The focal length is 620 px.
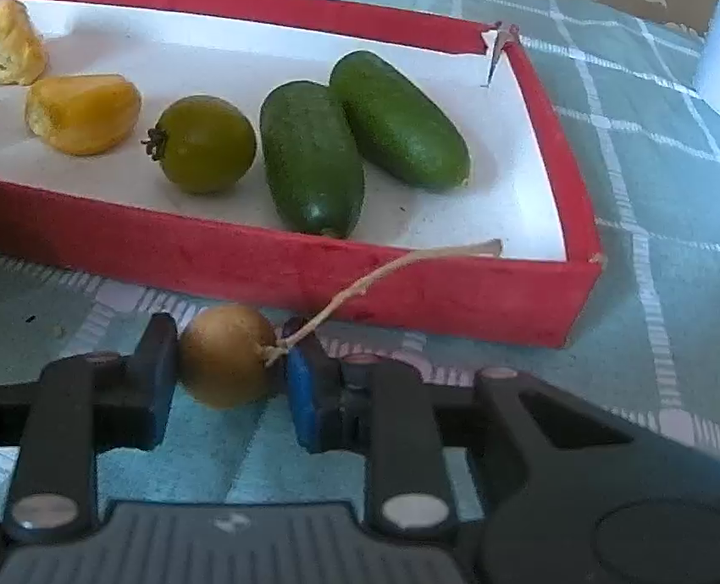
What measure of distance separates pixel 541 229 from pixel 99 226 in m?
0.152

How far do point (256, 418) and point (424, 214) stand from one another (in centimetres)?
10.8

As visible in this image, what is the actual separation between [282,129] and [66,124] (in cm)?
8.3

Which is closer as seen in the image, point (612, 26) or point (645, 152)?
point (645, 152)

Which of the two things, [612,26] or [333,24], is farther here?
[612,26]

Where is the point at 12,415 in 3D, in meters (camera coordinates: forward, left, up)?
(0.081, 0.049, -0.020)

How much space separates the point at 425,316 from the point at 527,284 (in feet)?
0.100

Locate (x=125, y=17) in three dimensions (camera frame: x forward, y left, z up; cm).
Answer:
(30.0, 12.4, 14.7)

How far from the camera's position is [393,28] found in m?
0.309

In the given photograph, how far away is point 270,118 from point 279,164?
2.4 cm

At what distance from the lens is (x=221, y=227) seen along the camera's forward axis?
16.1 centimetres

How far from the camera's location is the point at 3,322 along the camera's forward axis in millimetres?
163

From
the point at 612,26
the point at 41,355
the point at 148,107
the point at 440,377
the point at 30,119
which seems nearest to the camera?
the point at 41,355

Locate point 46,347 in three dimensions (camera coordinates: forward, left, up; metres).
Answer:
(0.161, 0.086, -0.018)

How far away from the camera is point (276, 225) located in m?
0.215

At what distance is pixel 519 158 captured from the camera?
0.264 meters

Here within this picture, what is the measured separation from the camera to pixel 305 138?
0.207m

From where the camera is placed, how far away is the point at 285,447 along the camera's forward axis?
15.7 cm

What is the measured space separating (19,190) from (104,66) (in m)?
0.146

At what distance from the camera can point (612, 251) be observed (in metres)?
0.246

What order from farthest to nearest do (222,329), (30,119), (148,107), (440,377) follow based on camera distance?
(148,107)
(30,119)
(440,377)
(222,329)

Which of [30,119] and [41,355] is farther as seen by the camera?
[30,119]

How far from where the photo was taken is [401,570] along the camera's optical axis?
0.056 metres
